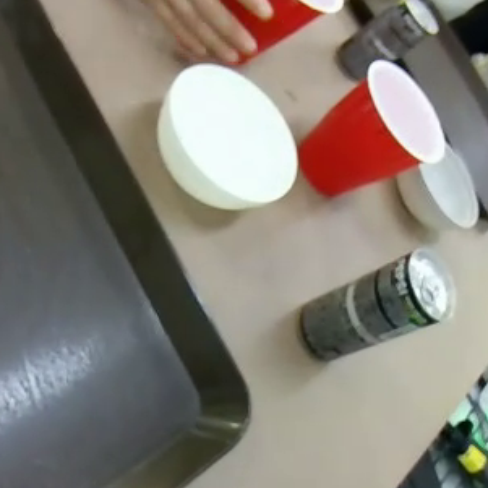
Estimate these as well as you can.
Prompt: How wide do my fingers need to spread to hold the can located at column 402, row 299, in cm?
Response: 4.8 cm

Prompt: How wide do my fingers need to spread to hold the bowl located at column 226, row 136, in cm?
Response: 10.8 cm

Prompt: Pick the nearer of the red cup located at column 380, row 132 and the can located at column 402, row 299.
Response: the can

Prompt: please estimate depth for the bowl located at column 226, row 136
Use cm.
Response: 40.0 cm

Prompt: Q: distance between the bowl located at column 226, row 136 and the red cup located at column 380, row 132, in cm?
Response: 13.0 cm

